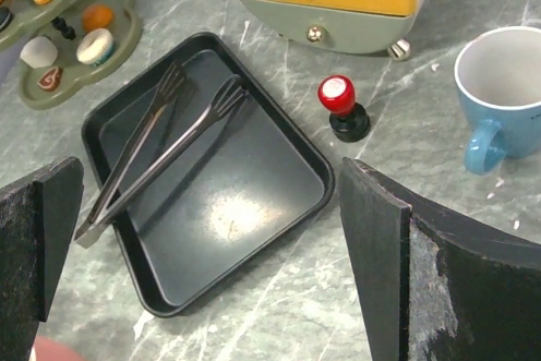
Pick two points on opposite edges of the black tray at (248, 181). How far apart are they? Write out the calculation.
Physical size ~ 24.1 cm
Opposite edges: (113, 226), (277, 105)
Apparent size = sqrt((277 - 113)**2 + (226 - 105)**2) = 204 px
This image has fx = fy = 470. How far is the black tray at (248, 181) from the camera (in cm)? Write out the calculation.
Distance from the camera = focal length * physical size / apparent size = 470 * 24.1 / 204 = 55.5 cm
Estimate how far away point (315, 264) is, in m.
0.453
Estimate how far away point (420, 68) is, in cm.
52.4
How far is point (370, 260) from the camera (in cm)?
11.6
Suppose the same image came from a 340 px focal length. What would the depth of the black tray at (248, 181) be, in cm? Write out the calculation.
Distance from the camera = focal length * physical size / apparent size = 340 * 24.1 / 204 = 40.2 cm
